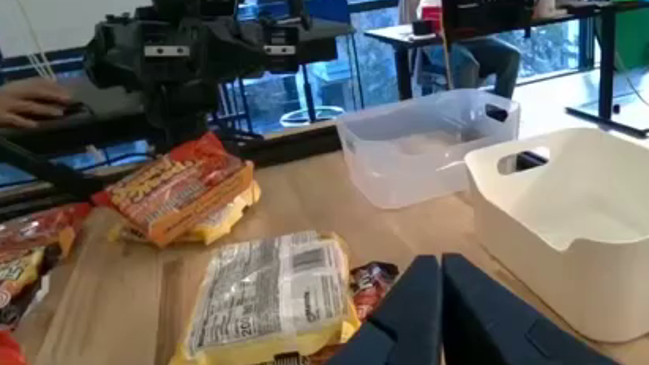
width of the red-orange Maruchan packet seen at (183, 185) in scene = 121 mm
